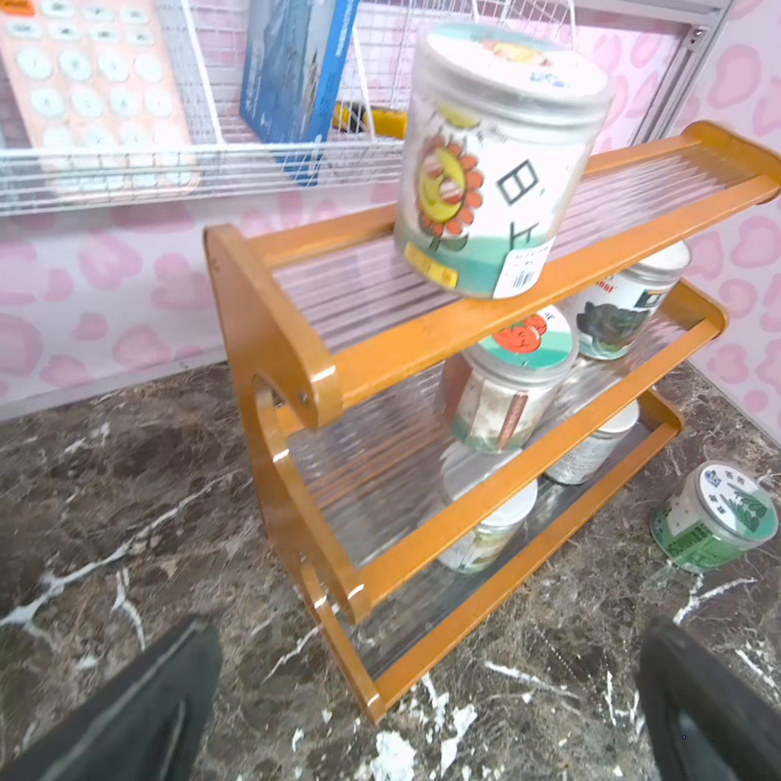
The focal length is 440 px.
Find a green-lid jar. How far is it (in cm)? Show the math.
Position in the image: (717, 518)
Endpoints: (672, 561), (756, 481)
Span in the image = √((756 − 672)² + (561 − 481)²) = 116 px
Real span ≈ 11.5 cm
Depth = focal length × real span / span in the image = 440 × 11.5 / 116 = 43.6 cm
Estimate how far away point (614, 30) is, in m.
0.546
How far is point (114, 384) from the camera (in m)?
0.493
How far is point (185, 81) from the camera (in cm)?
28.5
